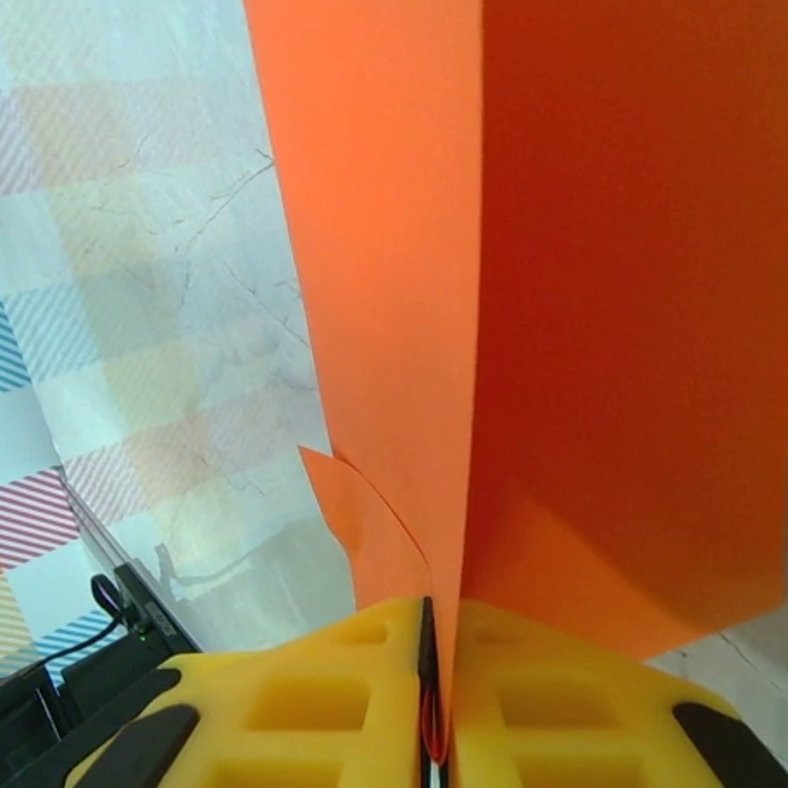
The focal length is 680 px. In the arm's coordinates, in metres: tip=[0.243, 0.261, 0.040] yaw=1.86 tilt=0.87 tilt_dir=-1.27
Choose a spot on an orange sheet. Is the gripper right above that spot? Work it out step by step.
Orange sheet: at (540, 159)
Where the gripper would land: (512, 578)
Gap right in the picture ≈ -0.002 m
Gap up in the picture ≈ 0.060 m
Picture right, in the arm's axes = (cos(yaw), sin(yaw)) = (cos(1.86), sin(1.86)) = (-0.285, 0.958)
Picture up, in the arm's axes = (-sin(yaw), cos(yaw)) = (-0.958, -0.285)
Move = gap right × picture right + gap up × picture up = -0.002 × (-0.285, 0.958) + 0.060 × (-0.958, -0.285) = (-0.057, -0.019) m
Goal = tip + move = (0.243, 0.261) + (-0.057, -0.019) = (0.186, 0.242) m
Distance to move = √((-0.057)² + (-0.019)²) = 0.060 m
Lined up (within 0.02 m)? 0.060 ≥ 0.02, so no
